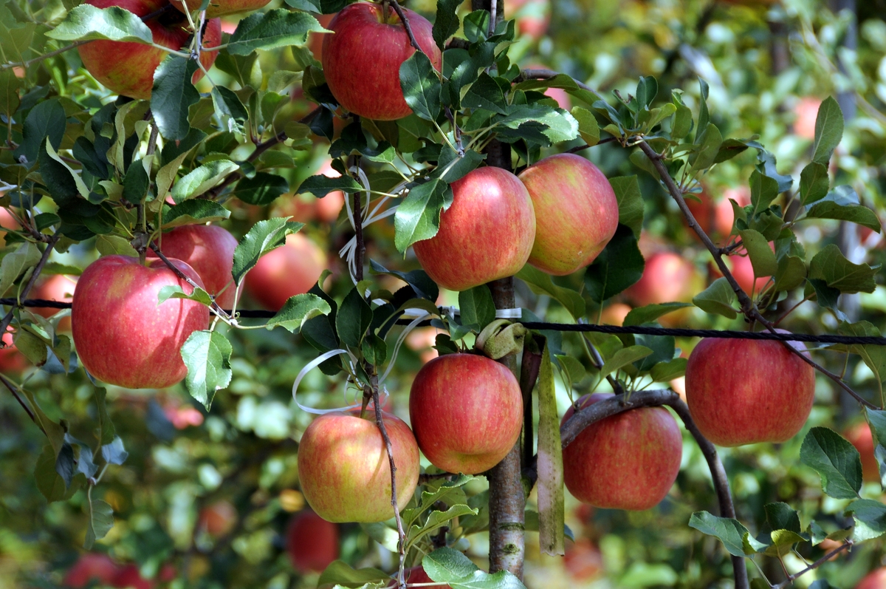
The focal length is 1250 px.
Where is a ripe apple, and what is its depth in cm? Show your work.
Location: (133, 321)
Edge pixels: (110, 256), (158, 386)
Apparent span = √((158 − 110)² + (386 − 256)²) = 139 px
True span ≈ 8.5 cm
Depth = focal length × true span ÷ apparent span = 1250 × 8.5 ÷ 139 = 76.4 cm
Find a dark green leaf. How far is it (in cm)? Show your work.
Location: (271, 30)
Edge pixels: (227, 42), (316, 21)
Apparent span = √((316 − 227)² + (42 − 21)²) = 91 px
True span ≈ 5.3 cm
Depth = focal length × true span ÷ apparent span = 1250 × 5.3 ÷ 91 = 72.8 cm
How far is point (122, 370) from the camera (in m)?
0.764
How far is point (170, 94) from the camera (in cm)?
71.5
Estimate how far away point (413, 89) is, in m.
0.739
